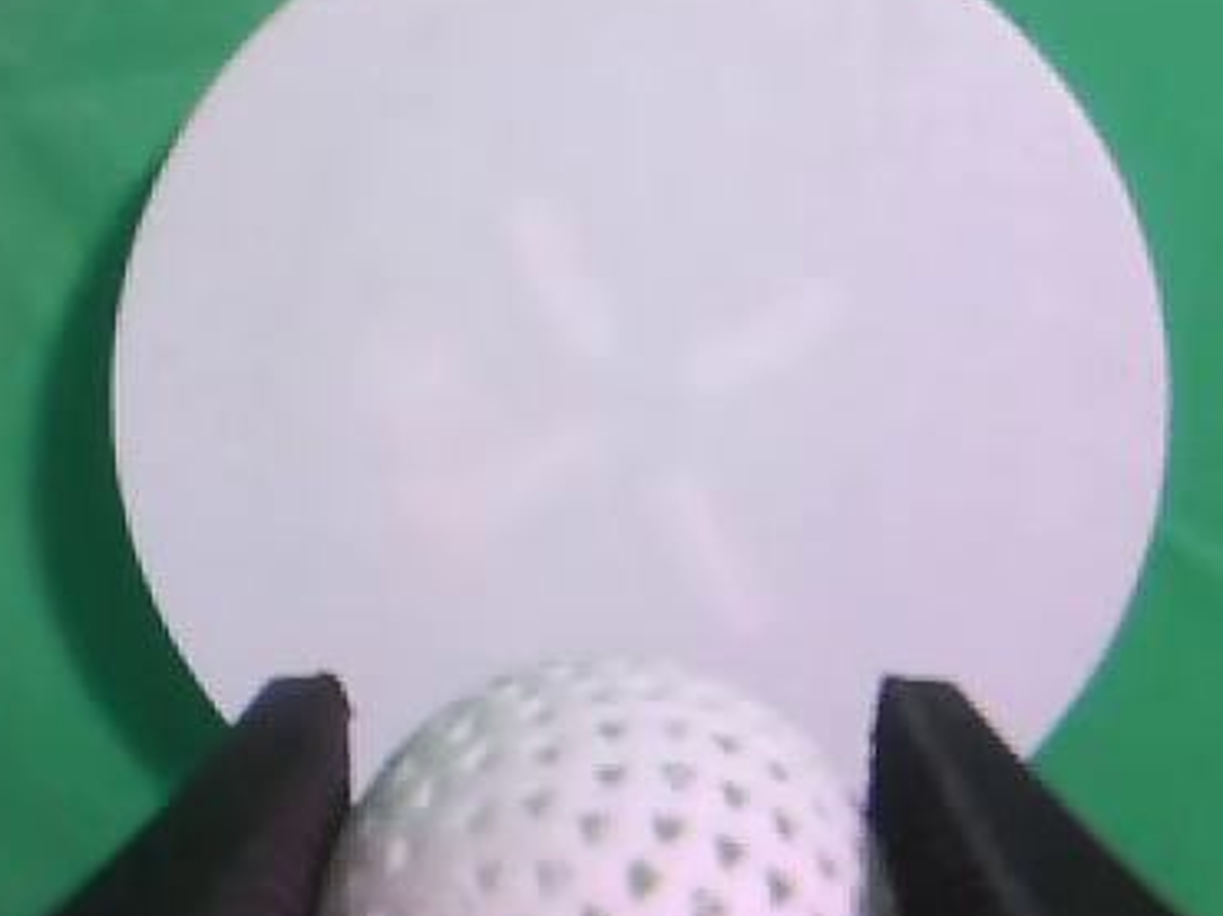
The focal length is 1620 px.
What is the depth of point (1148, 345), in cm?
18.3
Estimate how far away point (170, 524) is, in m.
0.20
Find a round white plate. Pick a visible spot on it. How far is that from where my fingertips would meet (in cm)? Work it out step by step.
Where the fingertips would meet: at (623, 811), depth ≈ 12.0 cm
Round white plate: at (639, 272), depth ≈ 18.8 cm
Forward = object depth - fingertip depth = 18.8 - 12.0 = 6.8 cm
Right of the fingertips ≈ 0.3 cm
Down from the fingertips ≈ -4.4 cm
Straight-line distance = √(forward² + right² + down²) = √(6.8² + 0.3² + (-4.4)²) = 8.1 cm
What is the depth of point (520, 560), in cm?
19.2
